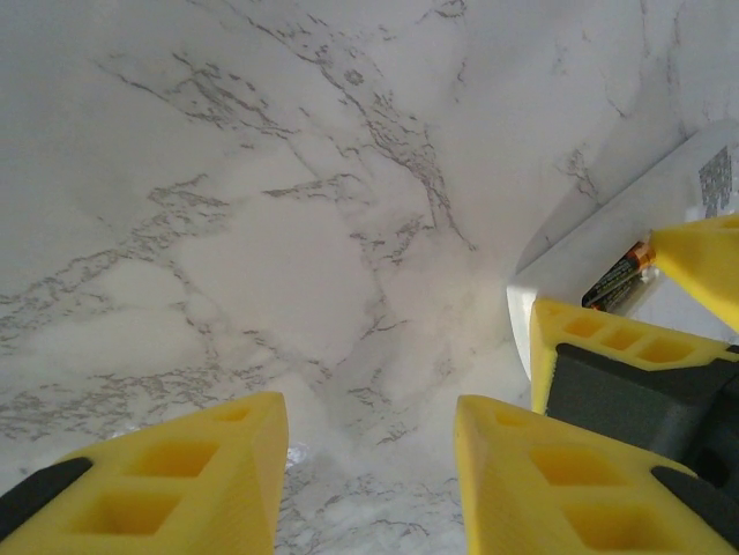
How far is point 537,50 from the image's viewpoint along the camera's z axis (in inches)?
6.50

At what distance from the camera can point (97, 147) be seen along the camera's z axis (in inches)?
3.71

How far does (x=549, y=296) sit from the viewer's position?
16.6cm

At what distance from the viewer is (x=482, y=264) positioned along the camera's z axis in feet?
0.544

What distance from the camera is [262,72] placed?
0.111 m

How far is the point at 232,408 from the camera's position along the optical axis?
0.082m

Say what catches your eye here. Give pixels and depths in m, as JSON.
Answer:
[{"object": "remote", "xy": [577, 249], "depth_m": 0.181}]

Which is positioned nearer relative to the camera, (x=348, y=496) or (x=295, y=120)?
(x=295, y=120)

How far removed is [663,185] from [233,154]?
187 millimetres

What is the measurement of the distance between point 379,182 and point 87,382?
0.298ft

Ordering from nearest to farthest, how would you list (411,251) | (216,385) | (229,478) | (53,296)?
(229,478), (53,296), (216,385), (411,251)

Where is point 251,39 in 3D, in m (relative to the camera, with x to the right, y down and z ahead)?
(-0.028, -0.057, 0.108)

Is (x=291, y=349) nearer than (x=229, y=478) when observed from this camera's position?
No

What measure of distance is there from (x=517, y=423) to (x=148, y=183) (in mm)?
91

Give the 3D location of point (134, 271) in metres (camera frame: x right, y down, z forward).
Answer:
(-0.053, -0.001, 0.102)

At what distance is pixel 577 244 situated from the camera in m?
0.183

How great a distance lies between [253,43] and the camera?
10.9 centimetres

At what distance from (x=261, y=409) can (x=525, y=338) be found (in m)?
0.124
